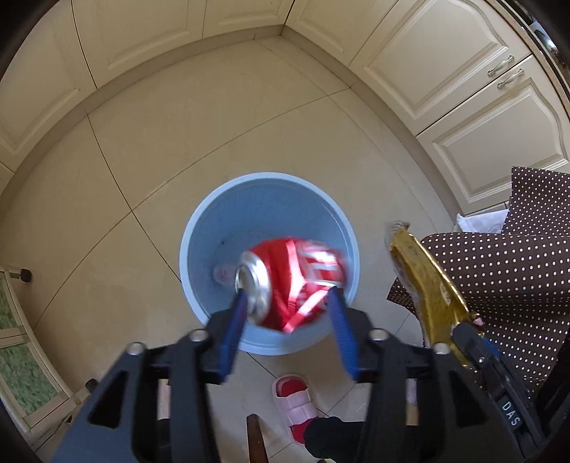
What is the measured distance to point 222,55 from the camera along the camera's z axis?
0.618 m

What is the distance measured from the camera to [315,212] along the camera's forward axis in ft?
1.127

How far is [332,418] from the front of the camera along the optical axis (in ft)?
1.273

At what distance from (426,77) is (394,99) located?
0.180 metres

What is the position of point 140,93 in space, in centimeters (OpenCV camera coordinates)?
(-50.2, -49.7, 49.8)

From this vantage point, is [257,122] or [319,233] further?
[257,122]

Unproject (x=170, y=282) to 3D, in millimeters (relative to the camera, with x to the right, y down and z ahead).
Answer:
(-272, 102, 456)

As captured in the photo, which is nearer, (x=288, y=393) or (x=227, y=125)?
(x=288, y=393)

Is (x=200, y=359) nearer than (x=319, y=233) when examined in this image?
Yes

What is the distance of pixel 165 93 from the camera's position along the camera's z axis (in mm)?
526

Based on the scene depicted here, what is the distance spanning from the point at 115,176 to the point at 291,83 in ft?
2.226

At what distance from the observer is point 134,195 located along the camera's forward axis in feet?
1.505

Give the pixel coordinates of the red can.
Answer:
(296, 281)

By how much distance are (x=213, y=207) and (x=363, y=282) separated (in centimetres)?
49.2

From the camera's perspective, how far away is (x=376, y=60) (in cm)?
58.0

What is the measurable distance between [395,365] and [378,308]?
624 mm

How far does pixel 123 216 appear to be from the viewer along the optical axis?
1.451 ft

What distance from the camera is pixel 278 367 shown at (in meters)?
0.491
